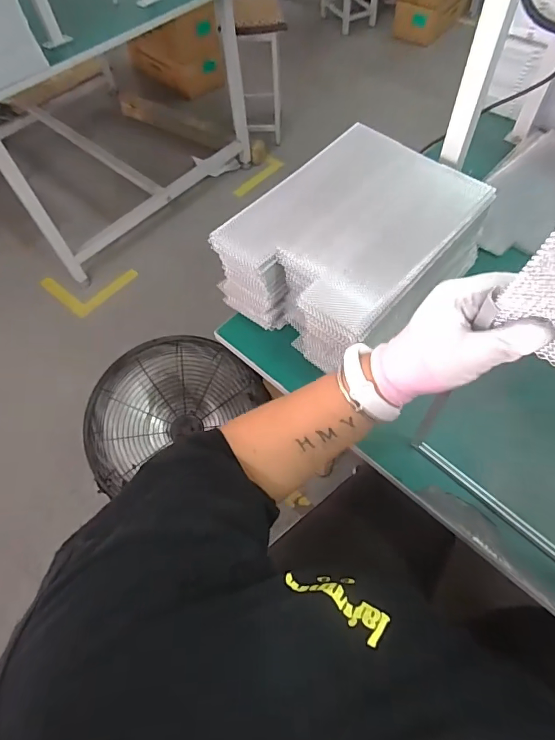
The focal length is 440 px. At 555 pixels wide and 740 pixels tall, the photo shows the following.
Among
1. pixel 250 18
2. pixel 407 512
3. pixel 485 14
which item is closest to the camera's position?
pixel 485 14

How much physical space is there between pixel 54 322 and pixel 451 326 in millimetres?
2130

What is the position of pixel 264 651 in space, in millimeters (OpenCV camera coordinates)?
(-7, 151, 243)

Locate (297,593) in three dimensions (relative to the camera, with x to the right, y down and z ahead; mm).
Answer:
(13, 144, 289)

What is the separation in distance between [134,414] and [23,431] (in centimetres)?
116.5

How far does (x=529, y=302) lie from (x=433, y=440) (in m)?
0.387

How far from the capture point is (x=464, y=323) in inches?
12.39

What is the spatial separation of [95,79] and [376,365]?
8.805ft

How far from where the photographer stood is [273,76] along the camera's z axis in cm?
177.8

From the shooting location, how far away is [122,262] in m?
1.748

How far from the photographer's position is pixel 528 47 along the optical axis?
2.594 feet

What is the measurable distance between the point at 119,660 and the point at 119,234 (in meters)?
1.742

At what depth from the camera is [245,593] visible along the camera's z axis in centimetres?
27.3

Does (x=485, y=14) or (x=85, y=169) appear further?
(x=85, y=169)

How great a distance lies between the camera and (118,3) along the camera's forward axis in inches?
51.10

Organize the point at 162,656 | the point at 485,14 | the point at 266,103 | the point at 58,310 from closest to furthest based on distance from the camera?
the point at 162,656
the point at 485,14
the point at 266,103
the point at 58,310

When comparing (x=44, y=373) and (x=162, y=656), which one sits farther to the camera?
(x=44, y=373)

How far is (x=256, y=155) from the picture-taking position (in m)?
1.976

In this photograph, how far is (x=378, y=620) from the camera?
11.70 inches

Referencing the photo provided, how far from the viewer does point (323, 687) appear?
0.789 feet

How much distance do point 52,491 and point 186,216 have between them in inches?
52.85

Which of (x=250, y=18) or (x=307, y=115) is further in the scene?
(x=307, y=115)

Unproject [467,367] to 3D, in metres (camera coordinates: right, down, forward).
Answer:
(0.139, -0.002, 0.318)
